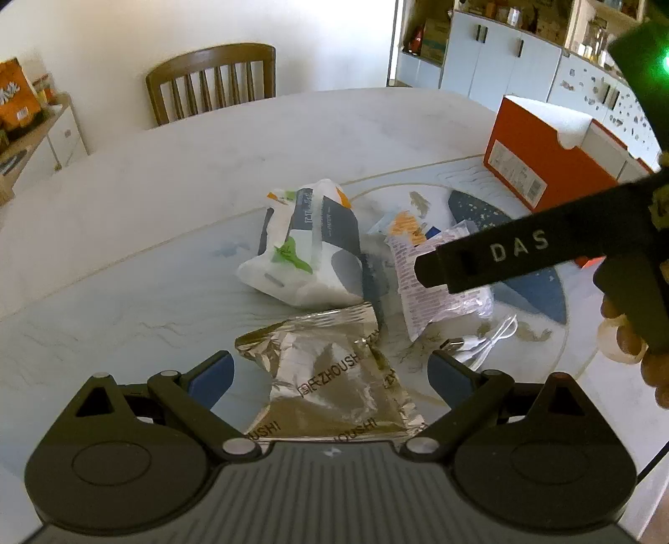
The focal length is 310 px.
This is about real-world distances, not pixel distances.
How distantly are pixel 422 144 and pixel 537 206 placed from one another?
18.1 cm

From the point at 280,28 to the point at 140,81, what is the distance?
531 millimetres

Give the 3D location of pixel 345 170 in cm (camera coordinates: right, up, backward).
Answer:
(1.7, 12.6, -34.7)

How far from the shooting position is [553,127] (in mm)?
361

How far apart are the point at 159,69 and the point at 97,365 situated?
38.61 inches

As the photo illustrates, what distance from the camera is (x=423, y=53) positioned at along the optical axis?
219.1 centimetres

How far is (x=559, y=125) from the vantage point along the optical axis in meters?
0.36

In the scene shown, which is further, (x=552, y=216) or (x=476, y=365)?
(x=476, y=365)

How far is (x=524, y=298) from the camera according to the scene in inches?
9.60

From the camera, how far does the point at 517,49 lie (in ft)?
4.65

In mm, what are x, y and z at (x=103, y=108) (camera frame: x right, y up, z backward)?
(-785, 589, -739)

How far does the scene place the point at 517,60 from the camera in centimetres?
147.6

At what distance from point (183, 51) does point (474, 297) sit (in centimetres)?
113.2

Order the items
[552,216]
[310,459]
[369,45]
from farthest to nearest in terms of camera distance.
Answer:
[369,45]
[552,216]
[310,459]

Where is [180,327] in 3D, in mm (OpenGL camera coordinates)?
(-114, -36, -216)

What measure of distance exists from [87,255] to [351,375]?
0.30 m

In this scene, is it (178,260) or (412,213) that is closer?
(178,260)

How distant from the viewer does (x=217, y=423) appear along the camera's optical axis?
2.64 inches

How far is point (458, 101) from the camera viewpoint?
0.55 m

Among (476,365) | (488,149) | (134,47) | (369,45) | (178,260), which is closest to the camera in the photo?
(476,365)

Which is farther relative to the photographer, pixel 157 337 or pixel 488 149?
pixel 488 149

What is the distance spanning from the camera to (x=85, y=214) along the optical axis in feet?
0.97

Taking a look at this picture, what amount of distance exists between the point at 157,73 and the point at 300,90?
57.8 centimetres
